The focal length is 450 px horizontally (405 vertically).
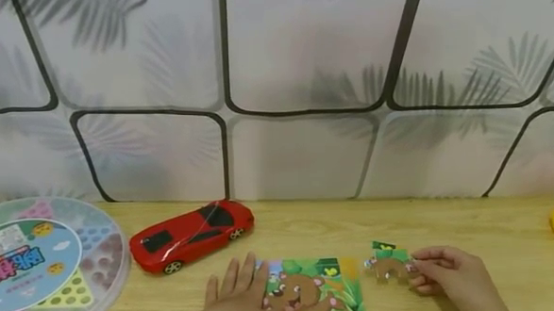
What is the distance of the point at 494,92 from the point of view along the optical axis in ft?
1.883

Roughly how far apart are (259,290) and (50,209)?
0.330 m

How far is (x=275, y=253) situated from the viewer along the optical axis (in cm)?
60.1

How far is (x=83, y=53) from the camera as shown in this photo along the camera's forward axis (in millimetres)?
492

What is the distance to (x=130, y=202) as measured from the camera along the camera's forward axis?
26.35 inches

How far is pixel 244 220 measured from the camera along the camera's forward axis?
24.16 inches

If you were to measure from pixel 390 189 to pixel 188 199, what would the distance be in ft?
0.995

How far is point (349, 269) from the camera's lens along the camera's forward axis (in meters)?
0.583

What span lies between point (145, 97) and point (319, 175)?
0.262 m

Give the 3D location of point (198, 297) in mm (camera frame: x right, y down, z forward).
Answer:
(-99, 198, 551)

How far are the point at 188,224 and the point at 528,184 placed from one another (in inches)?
20.22

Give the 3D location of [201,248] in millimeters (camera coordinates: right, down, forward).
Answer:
(-99, 134, 577)

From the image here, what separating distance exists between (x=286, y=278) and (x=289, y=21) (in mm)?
338

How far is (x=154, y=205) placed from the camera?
66.2cm

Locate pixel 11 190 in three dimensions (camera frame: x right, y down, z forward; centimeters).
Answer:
(-38.4, 5.7, 64.1)

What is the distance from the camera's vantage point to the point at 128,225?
2.076 feet

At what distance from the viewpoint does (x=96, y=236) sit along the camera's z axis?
1.954 ft

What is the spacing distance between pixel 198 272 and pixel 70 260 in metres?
0.164
